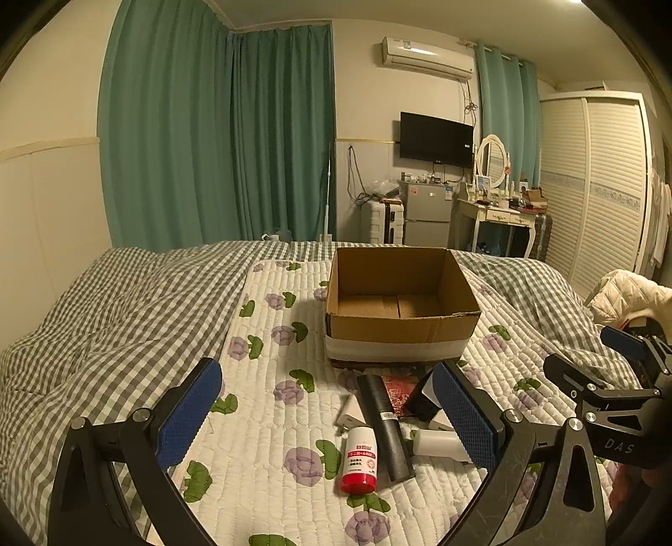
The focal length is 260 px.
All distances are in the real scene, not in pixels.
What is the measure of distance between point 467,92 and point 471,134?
1.533ft

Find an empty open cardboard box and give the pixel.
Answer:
(399, 311)

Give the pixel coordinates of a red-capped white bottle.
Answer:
(359,460)

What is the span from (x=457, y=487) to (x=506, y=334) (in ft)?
0.933

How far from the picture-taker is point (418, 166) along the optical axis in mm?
1974

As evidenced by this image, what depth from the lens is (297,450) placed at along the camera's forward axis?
237 mm

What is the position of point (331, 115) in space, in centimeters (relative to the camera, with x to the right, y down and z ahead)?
(3.8, -147.3, 186.9)

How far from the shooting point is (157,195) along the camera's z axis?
104.2 centimetres

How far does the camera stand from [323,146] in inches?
79.95

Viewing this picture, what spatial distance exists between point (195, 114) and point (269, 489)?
1.834 meters

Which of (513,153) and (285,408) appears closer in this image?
(285,408)

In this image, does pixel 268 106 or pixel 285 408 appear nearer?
pixel 285 408

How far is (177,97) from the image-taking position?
3.212 feet

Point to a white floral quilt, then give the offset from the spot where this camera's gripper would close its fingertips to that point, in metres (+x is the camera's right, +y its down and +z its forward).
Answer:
(269, 420), offset (-0.068, 0.124, 0.143)

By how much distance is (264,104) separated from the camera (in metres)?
1.821

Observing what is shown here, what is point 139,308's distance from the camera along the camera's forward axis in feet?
1.113

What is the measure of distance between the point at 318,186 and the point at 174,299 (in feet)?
6.639

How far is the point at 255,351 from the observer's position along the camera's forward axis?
375 millimetres

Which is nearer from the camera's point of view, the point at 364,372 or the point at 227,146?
the point at 364,372

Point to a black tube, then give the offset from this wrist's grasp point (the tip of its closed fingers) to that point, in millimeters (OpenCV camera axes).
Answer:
(387, 424), offset (68, 120, 126)

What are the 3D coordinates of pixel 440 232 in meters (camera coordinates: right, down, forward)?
(0.910, -0.442, 1.892)

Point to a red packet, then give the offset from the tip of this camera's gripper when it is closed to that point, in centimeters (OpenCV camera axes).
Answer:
(397, 395), offset (9.4, 10.8, 18.2)
